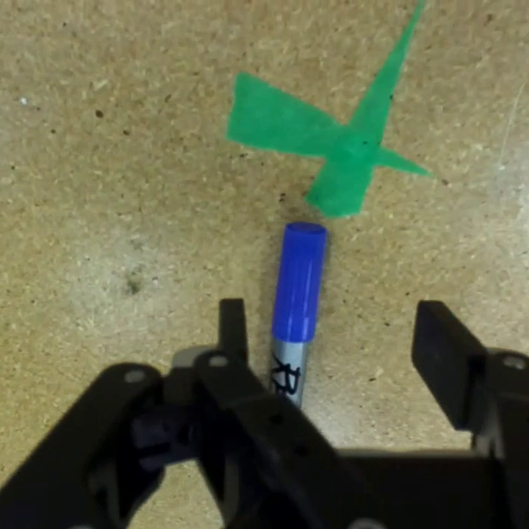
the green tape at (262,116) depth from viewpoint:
8.0 inches.
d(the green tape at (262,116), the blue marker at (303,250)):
2.1 inches.
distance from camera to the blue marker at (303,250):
8.1 inches.
